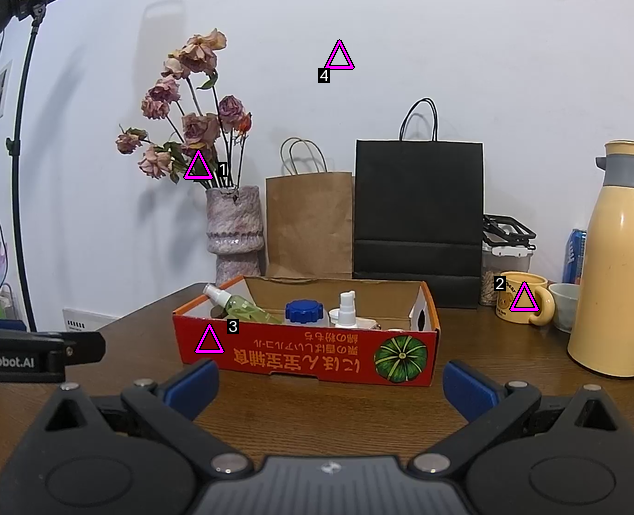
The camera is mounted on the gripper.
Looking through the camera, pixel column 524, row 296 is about 53cm away.
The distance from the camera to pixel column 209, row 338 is 41cm.
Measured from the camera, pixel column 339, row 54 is 73cm away.
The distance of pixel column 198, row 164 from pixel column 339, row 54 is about 42cm.
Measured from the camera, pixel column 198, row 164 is 74cm away.
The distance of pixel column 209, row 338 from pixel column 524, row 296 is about 52cm.
